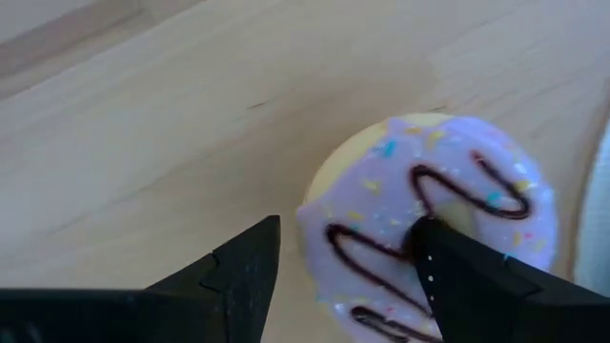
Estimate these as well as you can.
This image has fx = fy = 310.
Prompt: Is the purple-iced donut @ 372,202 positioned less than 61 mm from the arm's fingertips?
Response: yes

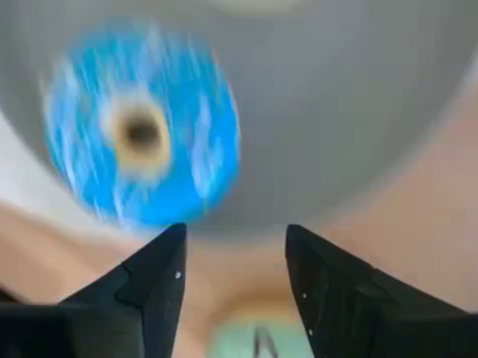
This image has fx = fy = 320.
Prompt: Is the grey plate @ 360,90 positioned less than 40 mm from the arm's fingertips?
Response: no

